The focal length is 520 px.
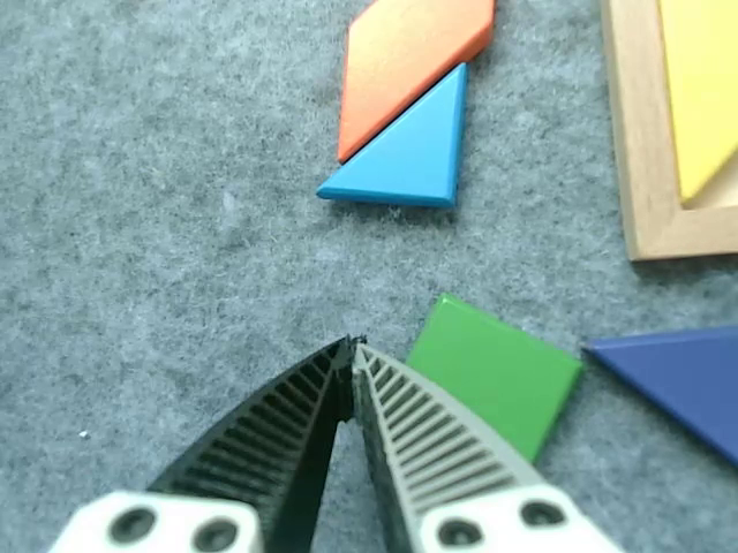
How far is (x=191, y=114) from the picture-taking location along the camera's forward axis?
0.474ft

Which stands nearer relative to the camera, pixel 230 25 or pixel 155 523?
pixel 155 523

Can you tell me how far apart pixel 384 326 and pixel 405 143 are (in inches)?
1.80

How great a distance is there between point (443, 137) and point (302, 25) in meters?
0.05

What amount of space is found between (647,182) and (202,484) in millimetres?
108

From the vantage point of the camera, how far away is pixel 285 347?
0.450 feet

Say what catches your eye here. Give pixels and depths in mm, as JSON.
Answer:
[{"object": "orange parallelogram", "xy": [409, 59], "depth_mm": 126}, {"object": "green square", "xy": [496, 373], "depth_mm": 119}, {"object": "light blue triangle", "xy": [409, 156], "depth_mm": 125}, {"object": "dark blue triangle", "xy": [680, 386], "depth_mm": 112}]

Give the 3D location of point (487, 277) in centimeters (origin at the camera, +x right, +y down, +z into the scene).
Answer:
(2.9, 0.0, 12.9)

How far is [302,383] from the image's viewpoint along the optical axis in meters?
0.11

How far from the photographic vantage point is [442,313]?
12.2 cm

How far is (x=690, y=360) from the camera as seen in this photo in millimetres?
112

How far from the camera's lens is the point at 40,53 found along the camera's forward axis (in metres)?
0.16

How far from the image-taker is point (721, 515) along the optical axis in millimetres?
117

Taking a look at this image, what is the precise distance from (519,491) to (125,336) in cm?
11.4

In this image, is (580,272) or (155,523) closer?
(155,523)

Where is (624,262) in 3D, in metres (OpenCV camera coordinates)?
(0.060, -0.003, 0.123)

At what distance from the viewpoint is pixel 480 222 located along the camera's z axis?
13.0cm

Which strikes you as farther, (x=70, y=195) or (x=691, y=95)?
(x=70, y=195)
